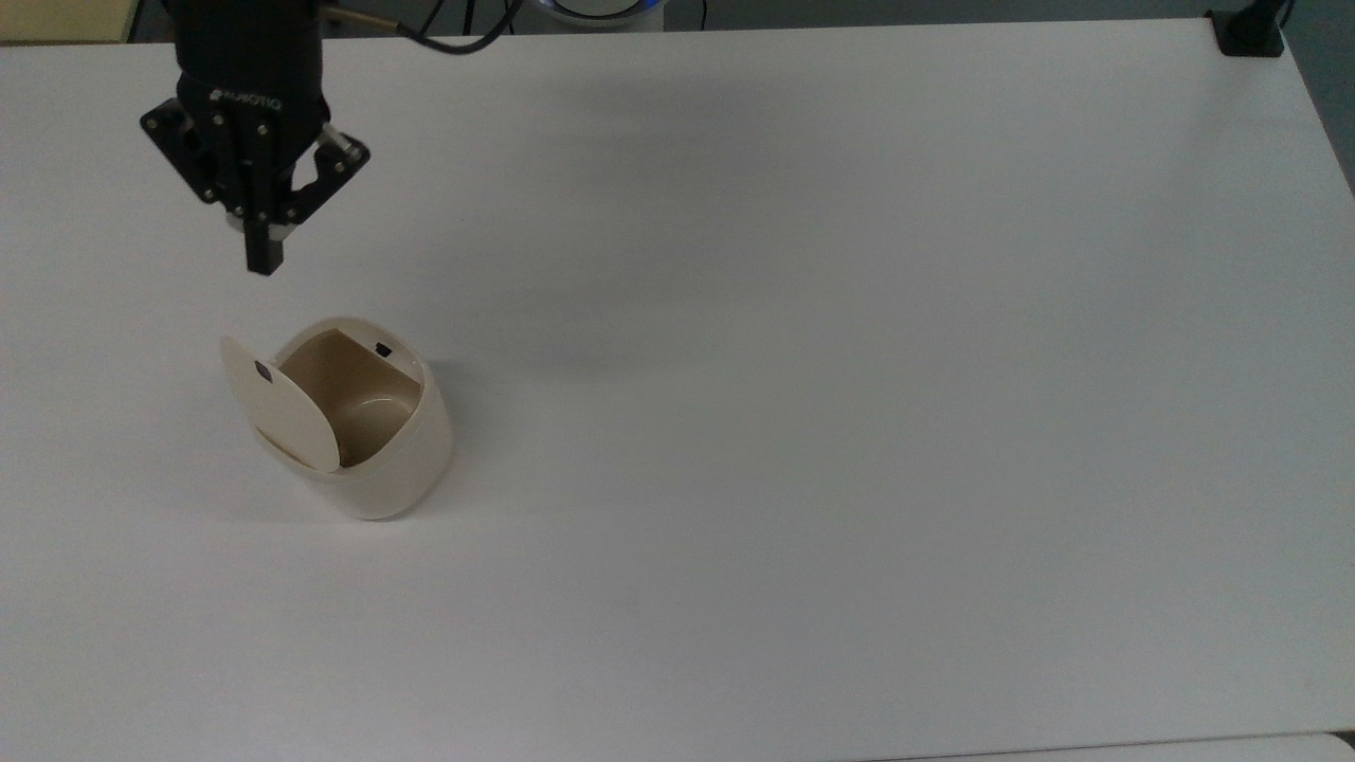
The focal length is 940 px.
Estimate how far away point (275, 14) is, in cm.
47.7
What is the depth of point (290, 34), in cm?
48.8
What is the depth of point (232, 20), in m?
0.470
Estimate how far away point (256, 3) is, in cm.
47.9
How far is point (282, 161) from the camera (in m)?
0.541
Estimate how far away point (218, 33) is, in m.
0.474
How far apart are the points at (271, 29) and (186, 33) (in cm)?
4.2
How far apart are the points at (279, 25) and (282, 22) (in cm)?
0.2
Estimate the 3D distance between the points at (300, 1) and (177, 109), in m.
0.108
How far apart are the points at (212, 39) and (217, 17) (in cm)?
1.3
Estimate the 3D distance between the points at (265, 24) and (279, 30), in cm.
0.8
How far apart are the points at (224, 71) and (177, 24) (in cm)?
3.0
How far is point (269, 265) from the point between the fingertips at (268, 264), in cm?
1.3
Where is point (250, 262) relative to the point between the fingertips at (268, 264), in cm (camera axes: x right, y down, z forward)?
-0.6, 0.1, -1.2
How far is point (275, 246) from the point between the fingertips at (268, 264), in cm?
2.2
